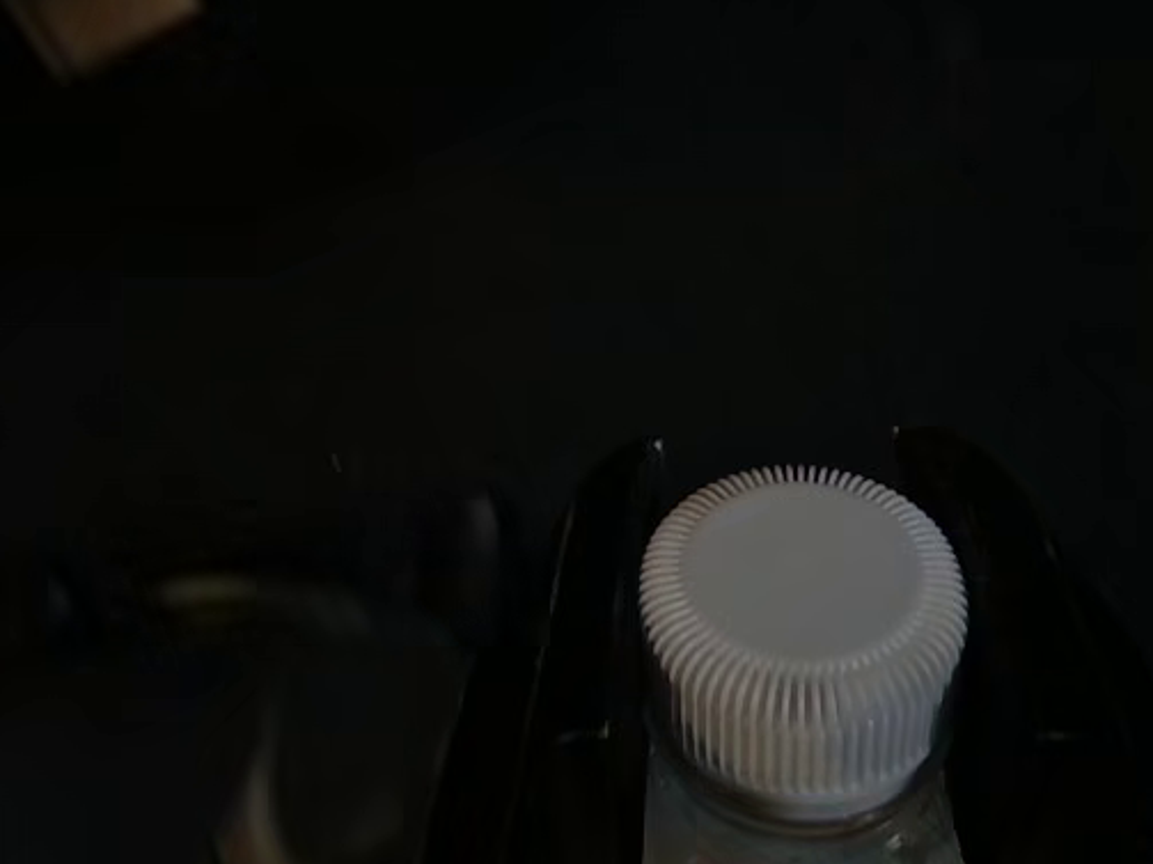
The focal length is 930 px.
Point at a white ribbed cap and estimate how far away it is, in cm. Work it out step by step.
Pixel: (801, 590)
Endpoints: (649, 643), (963, 643)
Size in pixels = 963 - 649 = 314 px
True size ~ 2.5 cm
Distance = focal length * true size / size in pixels = 930 * 2.5 / 314 = 7.4 cm
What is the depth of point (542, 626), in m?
0.076
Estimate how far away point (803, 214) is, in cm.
62.1
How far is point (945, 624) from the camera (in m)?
0.073
